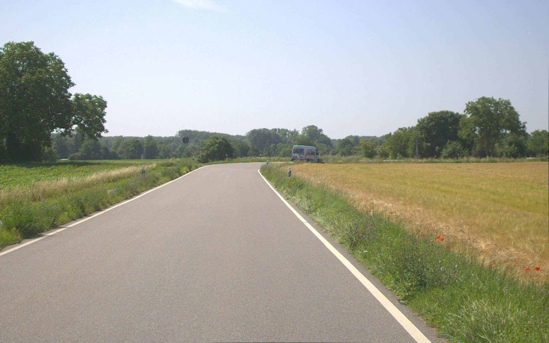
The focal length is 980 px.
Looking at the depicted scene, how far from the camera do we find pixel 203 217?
24461 millimetres

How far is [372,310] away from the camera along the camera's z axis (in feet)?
32.3

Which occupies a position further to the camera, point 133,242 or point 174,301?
point 133,242

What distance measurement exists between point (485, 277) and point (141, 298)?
365 centimetres

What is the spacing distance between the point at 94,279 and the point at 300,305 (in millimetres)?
3198

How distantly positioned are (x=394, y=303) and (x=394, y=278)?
1.63m

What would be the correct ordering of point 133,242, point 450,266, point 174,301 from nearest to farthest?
point 450,266 → point 174,301 → point 133,242

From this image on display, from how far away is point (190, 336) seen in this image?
8272 mm

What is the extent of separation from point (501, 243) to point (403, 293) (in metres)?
6.68

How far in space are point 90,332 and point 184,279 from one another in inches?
131

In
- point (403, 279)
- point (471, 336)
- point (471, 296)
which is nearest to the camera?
point (471, 336)

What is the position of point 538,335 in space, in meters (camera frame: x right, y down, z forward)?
(1.95, 1.21, 7.17)

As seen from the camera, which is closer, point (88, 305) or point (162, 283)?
point (88, 305)

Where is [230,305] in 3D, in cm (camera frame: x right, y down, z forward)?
(-43, 140, 1002)

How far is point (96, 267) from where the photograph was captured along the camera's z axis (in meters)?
13.5

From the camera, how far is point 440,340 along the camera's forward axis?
8.38 metres

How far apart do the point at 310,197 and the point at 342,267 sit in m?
17.7

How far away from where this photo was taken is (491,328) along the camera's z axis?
759 centimetres

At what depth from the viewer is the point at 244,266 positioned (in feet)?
44.7

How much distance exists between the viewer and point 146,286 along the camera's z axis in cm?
1148

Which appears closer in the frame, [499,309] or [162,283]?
[499,309]

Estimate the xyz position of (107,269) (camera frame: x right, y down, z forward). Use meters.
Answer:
(-2.24, 1.37, 13.27)

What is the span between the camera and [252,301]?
10324 mm
